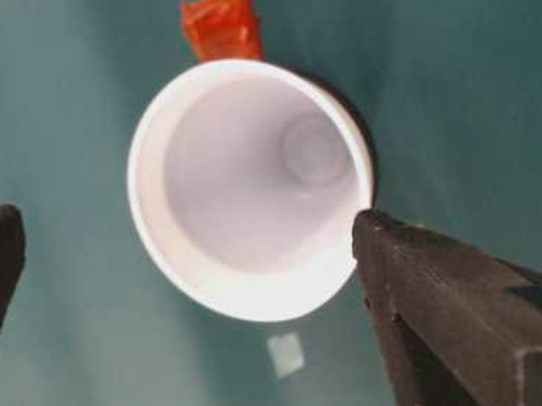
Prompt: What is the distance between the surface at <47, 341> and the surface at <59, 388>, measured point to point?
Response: Roughly 2.2 centimetres.

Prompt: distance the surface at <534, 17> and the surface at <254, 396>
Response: Roughly 19.0 centimetres.

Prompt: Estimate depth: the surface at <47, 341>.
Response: Roughly 37.7 centimetres.

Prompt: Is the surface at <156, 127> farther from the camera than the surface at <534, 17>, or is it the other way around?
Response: The surface at <534, 17>.

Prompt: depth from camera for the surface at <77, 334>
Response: Roughly 37.6 centimetres.

